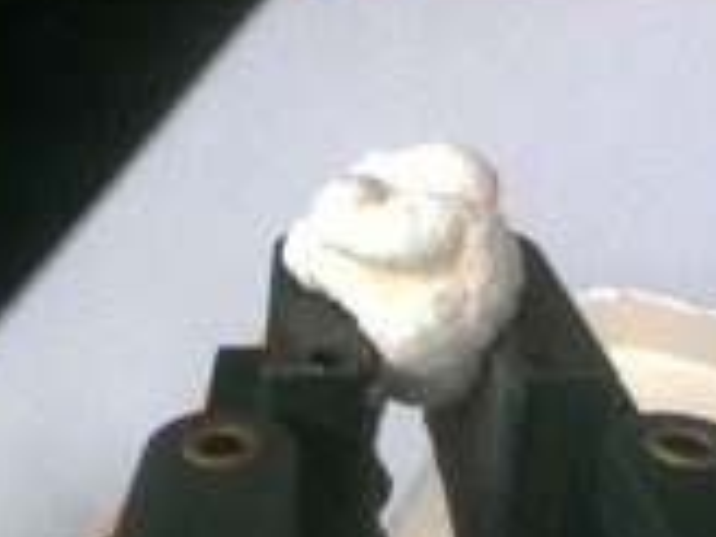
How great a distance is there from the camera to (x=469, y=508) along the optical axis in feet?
0.305

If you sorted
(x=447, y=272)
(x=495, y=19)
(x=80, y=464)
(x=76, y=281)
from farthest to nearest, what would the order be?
(x=76, y=281) > (x=495, y=19) > (x=80, y=464) > (x=447, y=272)

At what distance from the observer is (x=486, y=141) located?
370 millimetres

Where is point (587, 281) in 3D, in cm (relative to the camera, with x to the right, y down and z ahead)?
(7.1, 0.4, 30.0)

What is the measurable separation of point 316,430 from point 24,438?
37.5 cm

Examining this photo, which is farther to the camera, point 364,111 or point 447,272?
point 364,111

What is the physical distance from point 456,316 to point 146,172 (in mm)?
450

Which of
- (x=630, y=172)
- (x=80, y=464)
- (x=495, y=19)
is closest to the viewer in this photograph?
(x=630, y=172)

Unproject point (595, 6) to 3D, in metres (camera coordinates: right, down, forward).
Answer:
(0.095, -0.106, 0.385)

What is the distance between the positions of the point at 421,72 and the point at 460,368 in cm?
34.8

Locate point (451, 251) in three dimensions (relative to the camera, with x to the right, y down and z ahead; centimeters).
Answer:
(0.9, -0.2, 9.3)

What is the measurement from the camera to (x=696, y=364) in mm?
258

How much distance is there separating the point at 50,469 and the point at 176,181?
0.167 meters

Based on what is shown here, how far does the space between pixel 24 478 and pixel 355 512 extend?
35.6cm

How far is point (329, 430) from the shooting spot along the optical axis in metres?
0.082

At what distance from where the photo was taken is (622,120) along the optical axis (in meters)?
0.337

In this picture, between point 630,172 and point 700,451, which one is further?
point 630,172

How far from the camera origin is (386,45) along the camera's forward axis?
457mm

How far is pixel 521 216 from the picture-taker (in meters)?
0.334

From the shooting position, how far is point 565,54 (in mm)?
377

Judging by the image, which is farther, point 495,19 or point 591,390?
point 495,19

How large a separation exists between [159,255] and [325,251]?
0.369m

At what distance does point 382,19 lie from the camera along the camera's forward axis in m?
0.475
